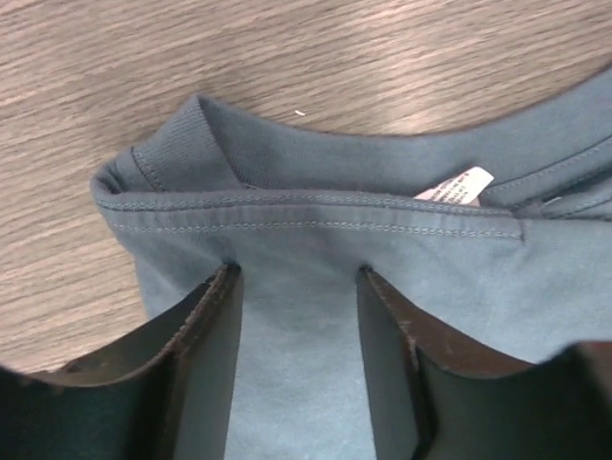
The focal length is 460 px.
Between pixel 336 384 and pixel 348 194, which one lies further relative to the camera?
pixel 336 384

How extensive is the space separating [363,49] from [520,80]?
52 mm

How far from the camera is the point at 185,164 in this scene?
14.2 centimetres

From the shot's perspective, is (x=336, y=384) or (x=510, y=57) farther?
(x=336, y=384)

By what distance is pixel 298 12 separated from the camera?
135mm

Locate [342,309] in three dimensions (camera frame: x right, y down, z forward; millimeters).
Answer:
(13, 28, 163)

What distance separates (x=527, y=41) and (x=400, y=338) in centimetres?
10.9

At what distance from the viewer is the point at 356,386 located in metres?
0.177

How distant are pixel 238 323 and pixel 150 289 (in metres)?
0.039

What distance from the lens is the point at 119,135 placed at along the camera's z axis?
143 millimetres

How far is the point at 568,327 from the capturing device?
0.554 feet

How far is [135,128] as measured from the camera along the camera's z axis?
0.468ft

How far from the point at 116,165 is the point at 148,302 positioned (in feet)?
0.158

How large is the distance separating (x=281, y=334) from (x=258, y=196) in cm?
5.6

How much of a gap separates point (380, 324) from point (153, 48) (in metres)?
0.103

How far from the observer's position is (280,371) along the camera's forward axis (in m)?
0.172

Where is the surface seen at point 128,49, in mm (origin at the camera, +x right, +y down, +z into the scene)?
(-53, -54, 135)

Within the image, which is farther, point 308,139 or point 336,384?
point 336,384

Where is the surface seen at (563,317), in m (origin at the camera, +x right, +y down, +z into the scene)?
(0.094, 0.032, 0.167)

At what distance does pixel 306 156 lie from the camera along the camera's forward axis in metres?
0.148

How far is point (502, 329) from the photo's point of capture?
0.167m
